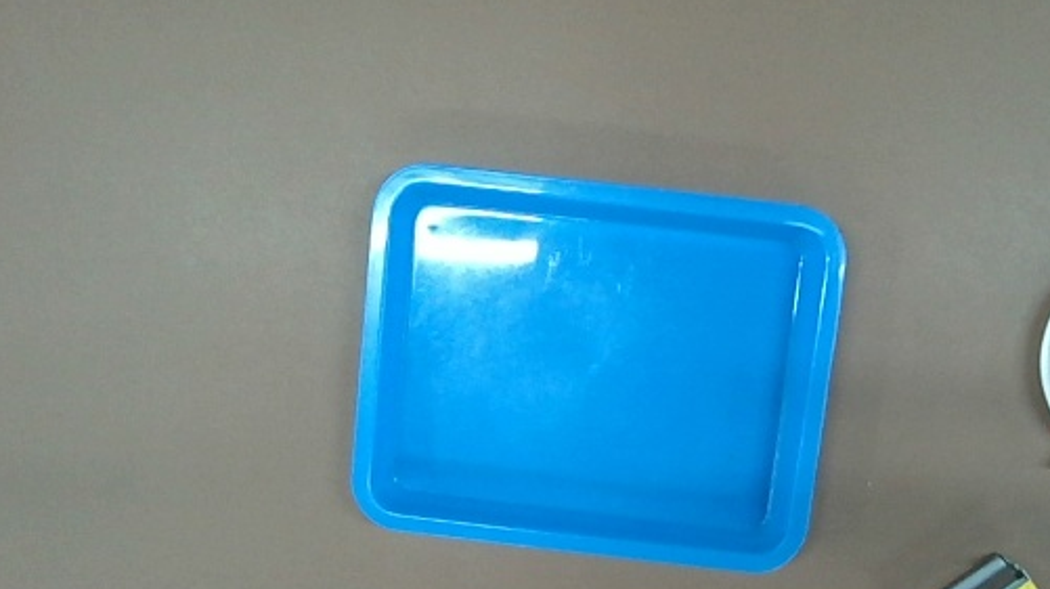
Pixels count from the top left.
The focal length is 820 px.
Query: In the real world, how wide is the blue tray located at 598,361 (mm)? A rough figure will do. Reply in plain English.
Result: My estimate is 333 millimeters.
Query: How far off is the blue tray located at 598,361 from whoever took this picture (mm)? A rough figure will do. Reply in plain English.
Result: The blue tray located at 598,361 sits about 606 millimeters away.
